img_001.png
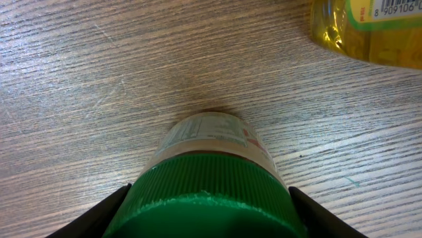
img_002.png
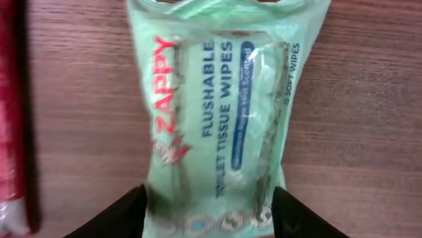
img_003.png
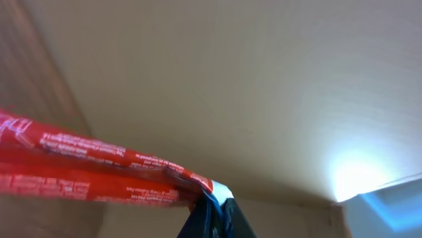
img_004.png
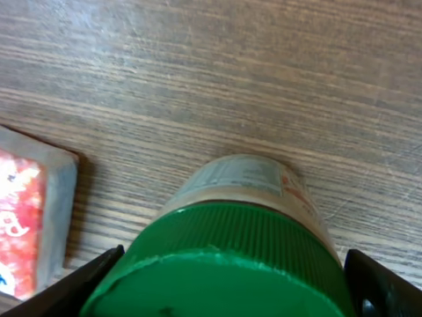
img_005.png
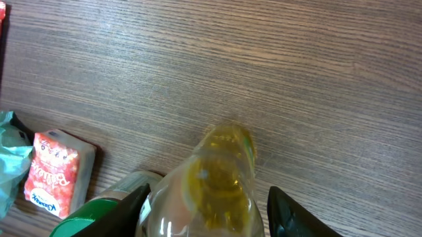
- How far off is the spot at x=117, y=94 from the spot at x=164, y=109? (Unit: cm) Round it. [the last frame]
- Approx. 5 cm
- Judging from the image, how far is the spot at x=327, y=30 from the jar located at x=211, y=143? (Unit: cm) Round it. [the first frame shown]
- Approx. 8 cm
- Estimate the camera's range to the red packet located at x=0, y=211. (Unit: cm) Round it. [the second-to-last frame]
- Approx. 13 cm
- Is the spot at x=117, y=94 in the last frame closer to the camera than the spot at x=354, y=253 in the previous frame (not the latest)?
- No
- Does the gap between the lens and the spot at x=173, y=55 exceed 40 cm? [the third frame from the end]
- No
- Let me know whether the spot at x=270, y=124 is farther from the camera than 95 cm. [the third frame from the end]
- No
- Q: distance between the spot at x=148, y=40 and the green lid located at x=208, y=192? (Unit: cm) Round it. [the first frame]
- Approx. 9 cm
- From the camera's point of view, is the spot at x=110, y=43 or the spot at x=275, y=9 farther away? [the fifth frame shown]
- The spot at x=110, y=43
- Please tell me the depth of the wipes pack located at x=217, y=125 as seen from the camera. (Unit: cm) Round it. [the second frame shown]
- Approx. 8 cm
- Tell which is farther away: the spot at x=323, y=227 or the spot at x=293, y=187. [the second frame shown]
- The spot at x=293, y=187
